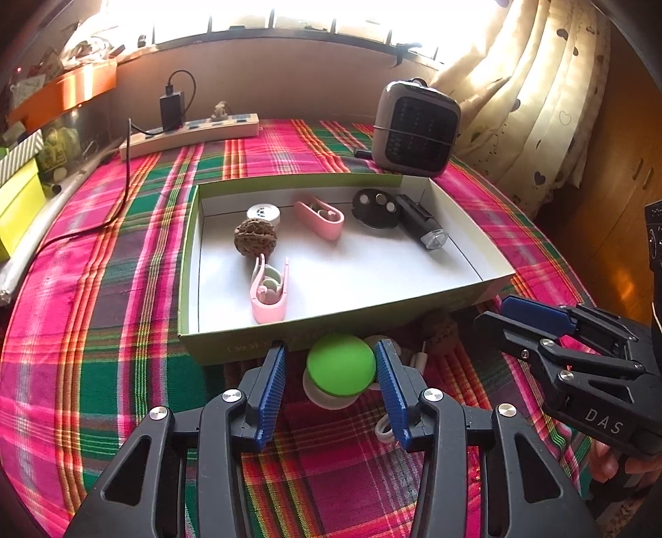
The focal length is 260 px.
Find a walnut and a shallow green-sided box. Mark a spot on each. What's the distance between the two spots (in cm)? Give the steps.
Walnut: at (256, 234), depth ≈ 16.5 cm
Shallow green-sided box: at (366, 282), depth ≈ 18.6 cm
Gap in the image plane ≈ 8.3 cm
Depth gap = 18.6 - 16.5 = 2.1 cm
Total distance = √(gap in the image plane² + depth gap²) = √(8.3² + 2.1²) = 8.6 cm
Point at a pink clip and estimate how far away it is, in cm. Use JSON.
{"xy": [318, 215], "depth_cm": 20.0}
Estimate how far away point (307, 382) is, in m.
0.12
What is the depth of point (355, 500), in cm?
9.3
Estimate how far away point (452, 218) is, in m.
0.23
